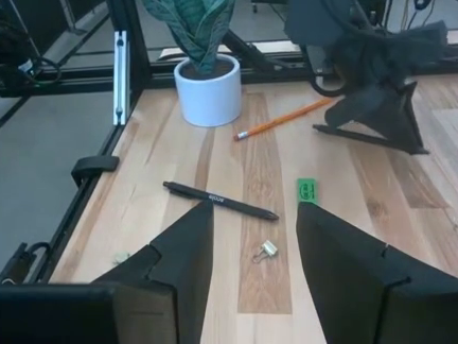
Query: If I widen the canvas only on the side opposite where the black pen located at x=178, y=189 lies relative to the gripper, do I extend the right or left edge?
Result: right
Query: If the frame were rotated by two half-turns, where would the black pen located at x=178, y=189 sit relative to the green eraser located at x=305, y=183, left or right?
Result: left
